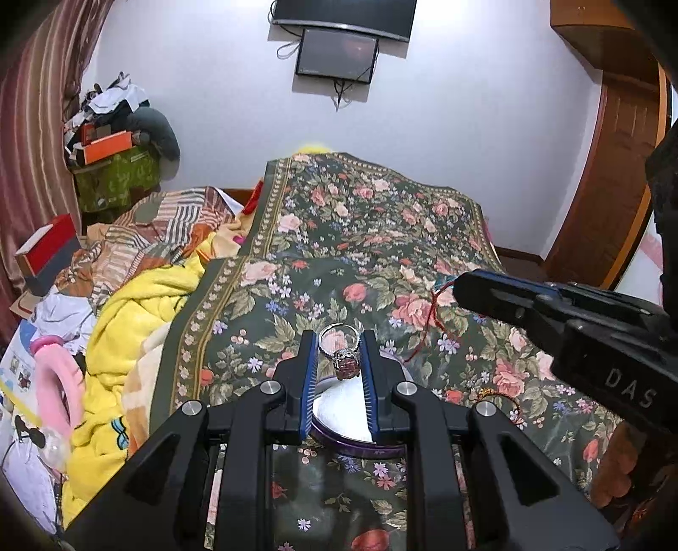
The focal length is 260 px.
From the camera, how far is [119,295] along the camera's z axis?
287 mm

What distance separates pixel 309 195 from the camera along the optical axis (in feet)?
2.042

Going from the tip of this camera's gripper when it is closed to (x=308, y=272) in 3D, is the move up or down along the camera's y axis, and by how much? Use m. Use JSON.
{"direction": "up", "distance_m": 0.036}

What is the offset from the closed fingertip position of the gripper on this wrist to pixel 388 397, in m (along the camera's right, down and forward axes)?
(0.016, 0.005, -0.054)

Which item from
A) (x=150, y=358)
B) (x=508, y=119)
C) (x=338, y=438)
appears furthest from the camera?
(x=508, y=119)

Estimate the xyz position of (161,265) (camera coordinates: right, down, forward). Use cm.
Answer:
(-46.6, -1.9, 56.6)

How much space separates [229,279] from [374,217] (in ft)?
1.405

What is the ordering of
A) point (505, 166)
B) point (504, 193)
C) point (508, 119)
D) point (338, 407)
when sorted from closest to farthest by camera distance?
point (338, 407), point (508, 119), point (505, 166), point (504, 193)

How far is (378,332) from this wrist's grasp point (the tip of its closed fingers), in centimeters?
16.4

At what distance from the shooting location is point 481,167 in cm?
146.5

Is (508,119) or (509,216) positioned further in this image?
(509,216)

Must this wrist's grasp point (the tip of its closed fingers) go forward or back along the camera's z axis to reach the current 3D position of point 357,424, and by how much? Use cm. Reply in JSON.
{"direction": "forward", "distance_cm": 5.3}

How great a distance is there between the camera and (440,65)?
1.063 meters

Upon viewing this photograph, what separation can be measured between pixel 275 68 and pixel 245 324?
1429mm

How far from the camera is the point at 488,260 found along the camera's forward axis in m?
0.720

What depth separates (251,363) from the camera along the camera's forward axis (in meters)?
0.226

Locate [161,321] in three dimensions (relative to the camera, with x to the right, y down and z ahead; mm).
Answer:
(-255, 69, 304)

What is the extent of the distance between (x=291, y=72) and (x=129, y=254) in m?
1.209

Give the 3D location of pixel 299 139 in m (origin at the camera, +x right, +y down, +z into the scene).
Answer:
(-0.229, -0.762, 1.333)

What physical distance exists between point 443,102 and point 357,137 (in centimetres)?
57.8

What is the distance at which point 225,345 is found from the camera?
23.6 cm

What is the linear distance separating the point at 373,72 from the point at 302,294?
1395 millimetres

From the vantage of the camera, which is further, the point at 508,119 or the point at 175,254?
the point at 508,119

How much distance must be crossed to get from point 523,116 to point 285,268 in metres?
1.916

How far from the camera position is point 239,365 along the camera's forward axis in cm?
22.2

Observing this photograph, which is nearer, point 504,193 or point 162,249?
point 162,249

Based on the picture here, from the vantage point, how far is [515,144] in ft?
4.411
